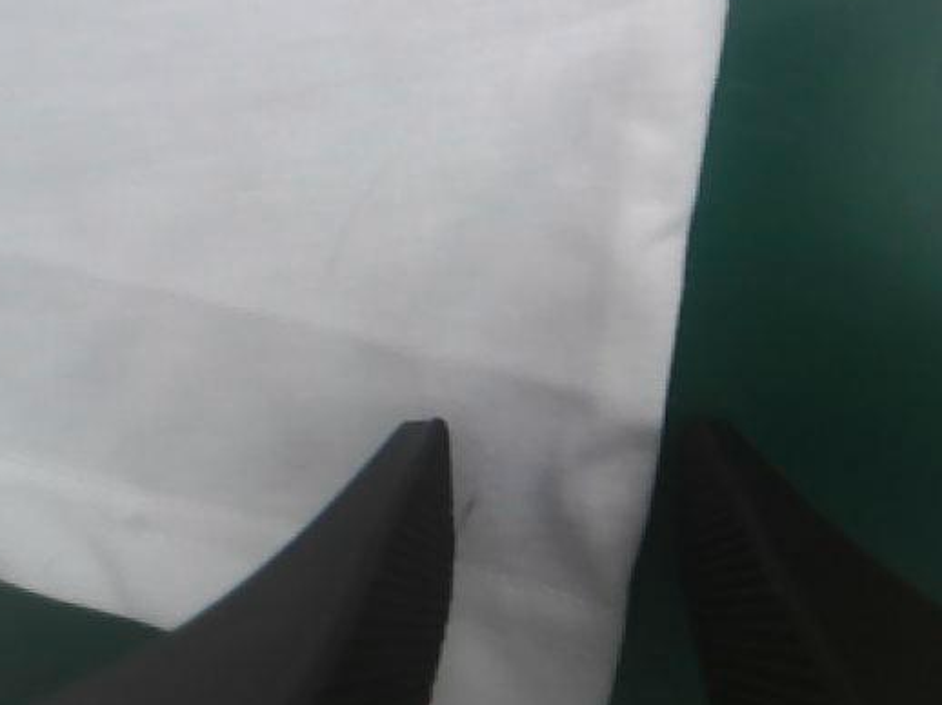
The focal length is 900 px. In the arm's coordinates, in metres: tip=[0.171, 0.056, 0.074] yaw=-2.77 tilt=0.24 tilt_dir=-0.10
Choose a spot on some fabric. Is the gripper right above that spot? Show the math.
Fabric: at (337, 146)
Going straight down, the gripper lands at: (562, 480)
Gap right in the picture ≈ -0.032 m
Gap up in the picture ≈ 0.045 m
Picture right, in the arm's axes = (cos(yaw), sin(yaw)) = (cos(-2.77), sin(-2.77)) = (-0.932, -0.363)
Picture up, in the arm's axes = (-sin(yaw), cos(yaw)) = (0.363, -0.932)
Move = gap right × picture right + gap up × picture up = -0.032 × (-0.932, -0.363) + 0.045 × (0.363, -0.932) = (0.046, -0.030) m
New position = tip + move = (0.171, 0.056) + (0.046, -0.030) = (0.217, 0.026) m
Length of the move = √(0.046² + (-0.030)²) = 0.055 m
Lined up (within 0.02 m)? 0.055 ≥ 0.02, so no
